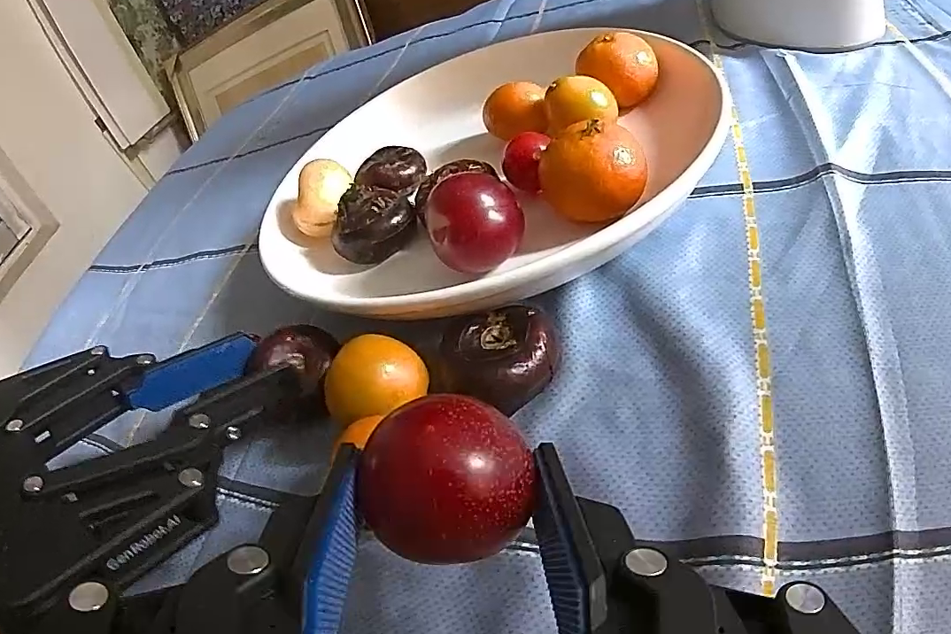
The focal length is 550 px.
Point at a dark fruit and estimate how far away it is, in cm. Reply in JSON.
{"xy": [447, 470], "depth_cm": 10.1}
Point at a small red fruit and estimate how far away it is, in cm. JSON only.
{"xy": [521, 155], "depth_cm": 24.0}
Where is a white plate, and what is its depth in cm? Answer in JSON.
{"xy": [433, 111], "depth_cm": 36.0}
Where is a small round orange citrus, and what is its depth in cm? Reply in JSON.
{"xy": [595, 163], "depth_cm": 20.1}
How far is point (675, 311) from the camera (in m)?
0.185
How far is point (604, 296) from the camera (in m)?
0.209
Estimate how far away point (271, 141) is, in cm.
51.5
